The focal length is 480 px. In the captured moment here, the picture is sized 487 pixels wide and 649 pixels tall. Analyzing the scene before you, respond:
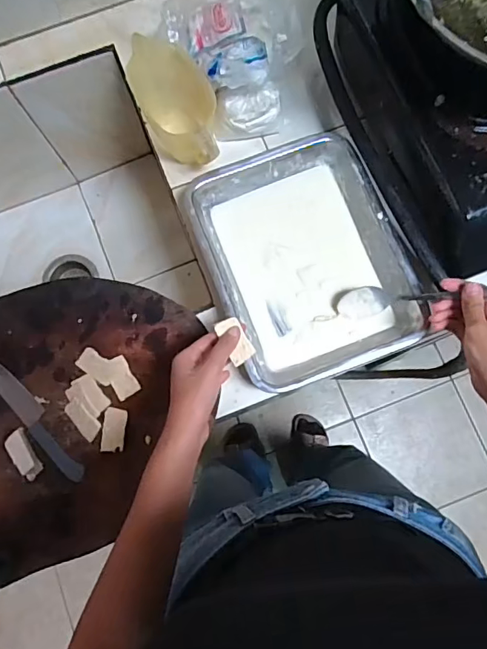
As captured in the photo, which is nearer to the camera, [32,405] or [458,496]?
[32,405]

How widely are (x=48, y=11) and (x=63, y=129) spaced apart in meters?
0.174

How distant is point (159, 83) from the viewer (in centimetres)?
60.7

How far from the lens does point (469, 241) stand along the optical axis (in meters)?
0.512

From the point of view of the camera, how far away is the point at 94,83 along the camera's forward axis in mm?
713

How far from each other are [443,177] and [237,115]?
0.849ft

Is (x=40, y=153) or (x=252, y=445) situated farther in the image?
(x=252, y=445)

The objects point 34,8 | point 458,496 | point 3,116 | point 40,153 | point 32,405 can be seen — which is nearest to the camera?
point 32,405

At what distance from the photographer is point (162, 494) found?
1.299 feet

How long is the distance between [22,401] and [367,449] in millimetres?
989

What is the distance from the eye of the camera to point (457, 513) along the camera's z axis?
4.235 feet

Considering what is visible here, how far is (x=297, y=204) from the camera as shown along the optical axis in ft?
1.998

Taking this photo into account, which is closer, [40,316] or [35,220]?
[40,316]

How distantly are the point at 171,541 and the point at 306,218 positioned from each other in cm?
40.0

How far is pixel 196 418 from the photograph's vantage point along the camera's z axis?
427mm

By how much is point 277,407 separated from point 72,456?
85.1cm

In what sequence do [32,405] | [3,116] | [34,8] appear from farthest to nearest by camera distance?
[3,116]
[34,8]
[32,405]

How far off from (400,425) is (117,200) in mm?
933

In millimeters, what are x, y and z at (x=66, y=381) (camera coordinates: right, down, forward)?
(-207, 67, 559)

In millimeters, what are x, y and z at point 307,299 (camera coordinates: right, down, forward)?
(78, -30, 586)

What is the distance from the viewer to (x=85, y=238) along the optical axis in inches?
35.98

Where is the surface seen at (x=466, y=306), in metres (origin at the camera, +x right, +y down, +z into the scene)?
(0.227, -0.018, 0.488)

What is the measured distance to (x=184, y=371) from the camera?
1.526ft
